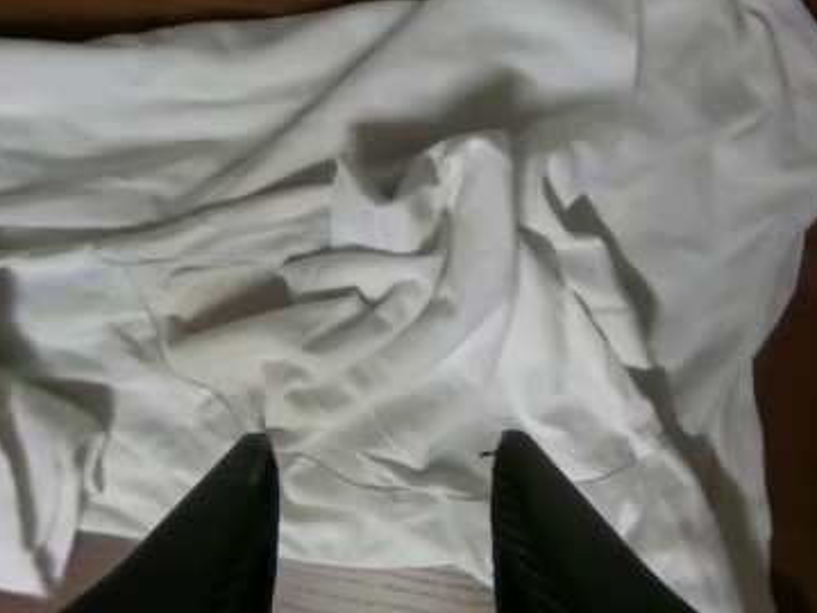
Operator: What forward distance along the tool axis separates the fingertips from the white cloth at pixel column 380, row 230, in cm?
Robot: Around 15.4 cm forward.
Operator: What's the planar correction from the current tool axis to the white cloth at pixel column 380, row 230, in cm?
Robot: Shift 0.3 cm left and 3.6 cm down.
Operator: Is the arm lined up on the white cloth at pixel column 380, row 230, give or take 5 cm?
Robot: yes
